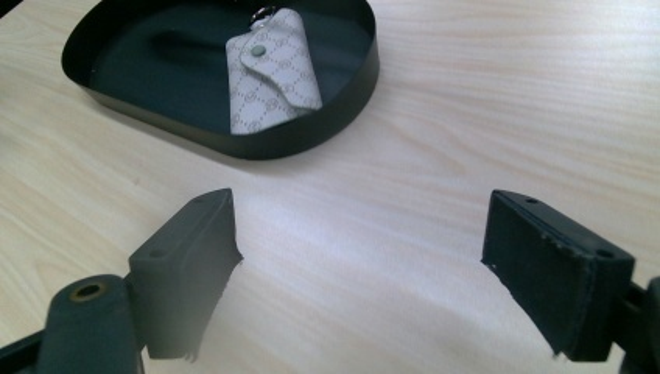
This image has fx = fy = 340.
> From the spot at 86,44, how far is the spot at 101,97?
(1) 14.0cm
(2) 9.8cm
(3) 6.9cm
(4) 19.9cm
2
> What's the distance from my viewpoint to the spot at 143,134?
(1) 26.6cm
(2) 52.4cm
1
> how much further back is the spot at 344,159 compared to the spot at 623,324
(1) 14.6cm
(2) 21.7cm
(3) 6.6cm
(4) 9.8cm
1
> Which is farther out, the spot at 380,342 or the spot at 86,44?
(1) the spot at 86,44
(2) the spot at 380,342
1
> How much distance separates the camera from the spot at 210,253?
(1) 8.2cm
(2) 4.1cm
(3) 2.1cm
1
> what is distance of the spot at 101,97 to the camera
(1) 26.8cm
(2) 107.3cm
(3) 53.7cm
1
